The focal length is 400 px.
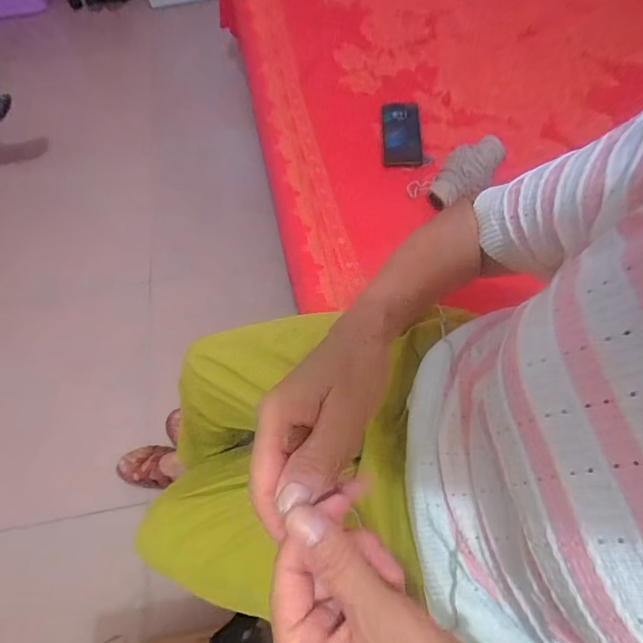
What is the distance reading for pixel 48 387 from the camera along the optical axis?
3.606 feet

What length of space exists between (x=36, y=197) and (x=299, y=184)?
1348 millimetres

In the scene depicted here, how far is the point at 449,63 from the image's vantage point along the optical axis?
2.998 feet

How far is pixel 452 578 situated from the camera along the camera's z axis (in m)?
0.334

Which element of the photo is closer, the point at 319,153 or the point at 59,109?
the point at 319,153

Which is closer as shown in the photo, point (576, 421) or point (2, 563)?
point (576, 421)

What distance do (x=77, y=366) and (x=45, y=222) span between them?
0.797m

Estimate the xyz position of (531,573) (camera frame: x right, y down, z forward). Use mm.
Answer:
(129, 154, 245)

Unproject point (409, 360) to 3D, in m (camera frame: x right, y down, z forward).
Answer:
(0.101, 0.045, 0.461)

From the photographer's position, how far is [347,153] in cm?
78.6

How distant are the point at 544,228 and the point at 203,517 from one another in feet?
1.463

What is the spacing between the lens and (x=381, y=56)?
0.912 meters

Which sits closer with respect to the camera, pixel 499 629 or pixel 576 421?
pixel 576 421

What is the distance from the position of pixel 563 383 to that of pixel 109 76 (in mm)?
1912

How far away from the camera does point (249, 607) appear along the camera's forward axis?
1.444 feet

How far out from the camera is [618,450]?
0.685 ft

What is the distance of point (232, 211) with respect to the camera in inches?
67.47

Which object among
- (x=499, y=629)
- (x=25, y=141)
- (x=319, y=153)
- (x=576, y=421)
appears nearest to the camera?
(x=576, y=421)

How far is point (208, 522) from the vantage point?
0.450 metres

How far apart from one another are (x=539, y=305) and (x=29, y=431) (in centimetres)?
122.4

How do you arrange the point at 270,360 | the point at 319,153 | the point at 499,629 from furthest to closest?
the point at 319,153 > the point at 270,360 > the point at 499,629

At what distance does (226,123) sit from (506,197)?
1329mm

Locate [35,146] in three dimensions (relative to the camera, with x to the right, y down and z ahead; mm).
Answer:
(-1037, -635, 1453)
